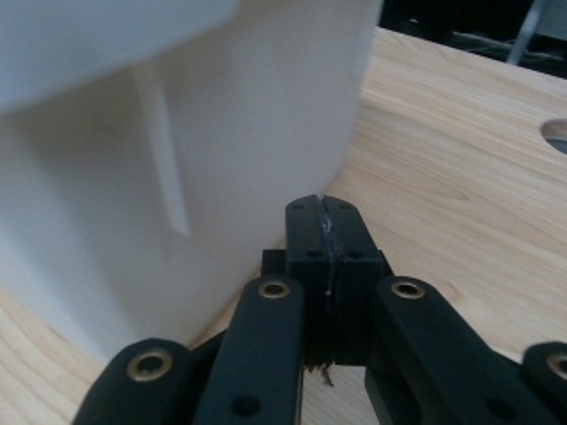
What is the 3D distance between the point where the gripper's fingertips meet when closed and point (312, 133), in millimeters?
52

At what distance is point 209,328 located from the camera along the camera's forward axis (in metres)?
0.145

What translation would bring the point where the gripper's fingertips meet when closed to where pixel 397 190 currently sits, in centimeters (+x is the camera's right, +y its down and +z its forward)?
(5.4, -1.8, 9.7)

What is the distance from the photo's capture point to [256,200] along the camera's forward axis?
12.1cm

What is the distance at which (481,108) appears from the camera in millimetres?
270

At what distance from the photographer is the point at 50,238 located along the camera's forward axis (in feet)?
0.245

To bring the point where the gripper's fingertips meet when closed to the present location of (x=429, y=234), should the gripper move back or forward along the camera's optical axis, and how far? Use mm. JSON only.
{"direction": "forward", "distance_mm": 76}

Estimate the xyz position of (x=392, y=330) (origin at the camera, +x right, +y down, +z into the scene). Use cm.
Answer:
(1.8, 2.0, 6.5)

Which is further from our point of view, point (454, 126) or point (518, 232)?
point (454, 126)

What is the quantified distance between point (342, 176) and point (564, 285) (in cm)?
11.5

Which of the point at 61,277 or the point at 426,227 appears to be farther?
the point at 426,227

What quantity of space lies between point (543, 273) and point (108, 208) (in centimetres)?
18.2

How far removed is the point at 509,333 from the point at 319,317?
11.3cm

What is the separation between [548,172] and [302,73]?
18.2 cm

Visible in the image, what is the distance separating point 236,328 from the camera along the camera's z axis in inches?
2.44

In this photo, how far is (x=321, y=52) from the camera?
0.126 meters

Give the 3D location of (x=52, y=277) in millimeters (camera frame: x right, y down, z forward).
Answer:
(-51, 14, 84)

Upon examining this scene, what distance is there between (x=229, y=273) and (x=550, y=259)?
151 millimetres

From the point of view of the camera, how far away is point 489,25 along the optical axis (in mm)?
1441

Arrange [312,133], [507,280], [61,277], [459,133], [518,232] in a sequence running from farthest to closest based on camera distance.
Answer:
[459,133], [518,232], [507,280], [312,133], [61,277]

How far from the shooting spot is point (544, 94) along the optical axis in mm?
287

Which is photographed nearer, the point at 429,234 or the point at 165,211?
the point at 165,211

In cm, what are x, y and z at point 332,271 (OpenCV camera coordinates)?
(1.0, 1.2, 7.9)

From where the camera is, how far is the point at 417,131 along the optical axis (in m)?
0.248

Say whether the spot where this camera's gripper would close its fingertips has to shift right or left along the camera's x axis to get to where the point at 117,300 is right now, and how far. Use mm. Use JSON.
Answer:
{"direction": "left", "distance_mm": 45}

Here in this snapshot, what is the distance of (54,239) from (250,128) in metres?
0.057

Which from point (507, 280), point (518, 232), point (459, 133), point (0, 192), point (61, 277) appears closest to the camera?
point (0, 192)
